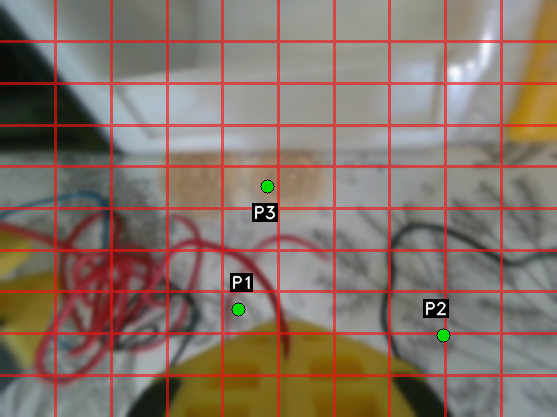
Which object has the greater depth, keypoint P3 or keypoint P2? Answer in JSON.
{"value": "keypoint P3"}
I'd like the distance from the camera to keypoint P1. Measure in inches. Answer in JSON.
{"value_in": 5.7}
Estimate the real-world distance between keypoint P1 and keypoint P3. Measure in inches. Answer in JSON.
{"value_in": 2.1}
